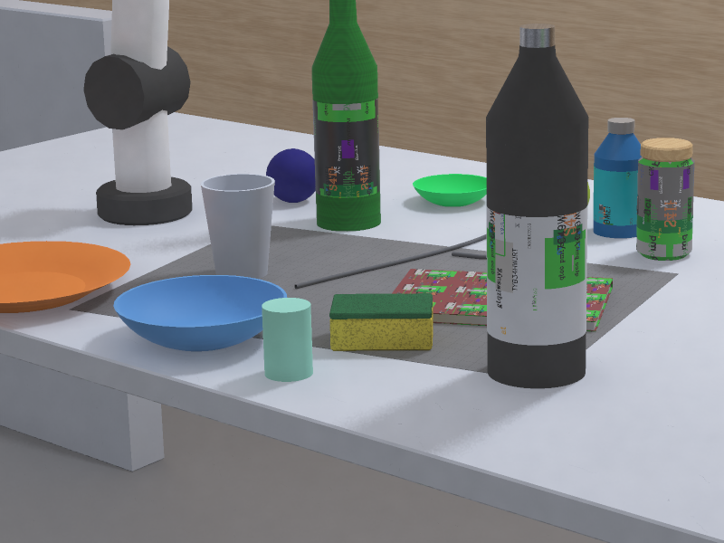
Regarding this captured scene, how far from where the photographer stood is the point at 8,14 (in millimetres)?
3573

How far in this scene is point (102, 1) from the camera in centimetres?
584.2

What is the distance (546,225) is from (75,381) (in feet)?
7.579

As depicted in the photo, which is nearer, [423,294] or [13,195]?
[423,294]

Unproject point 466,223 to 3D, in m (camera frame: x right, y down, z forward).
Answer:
(0.123, -0.057, 2.119)

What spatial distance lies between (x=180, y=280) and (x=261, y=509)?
173.4 cm

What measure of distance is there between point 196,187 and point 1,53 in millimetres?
1433

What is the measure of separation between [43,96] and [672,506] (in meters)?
2.440

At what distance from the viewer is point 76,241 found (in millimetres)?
2085

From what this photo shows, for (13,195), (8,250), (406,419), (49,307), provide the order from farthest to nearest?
1. (13,195)
2. (8,250)
3. (49,307)
4. (406,419)

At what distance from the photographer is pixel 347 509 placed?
136.16 inches

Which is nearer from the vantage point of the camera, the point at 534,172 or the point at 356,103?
the point at 534,172

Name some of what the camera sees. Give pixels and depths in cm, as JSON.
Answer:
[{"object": "sponge", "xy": [381, 322], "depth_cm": 167.6}, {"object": "bowl", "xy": [197, 309], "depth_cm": 178.3}]

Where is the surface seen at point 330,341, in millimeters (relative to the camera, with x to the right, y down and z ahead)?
(-29, 65, 1686)

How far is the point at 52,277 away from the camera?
1.930 meters

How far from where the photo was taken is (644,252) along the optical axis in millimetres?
1952

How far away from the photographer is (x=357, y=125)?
206.3 cm

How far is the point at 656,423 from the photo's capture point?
1.495 m
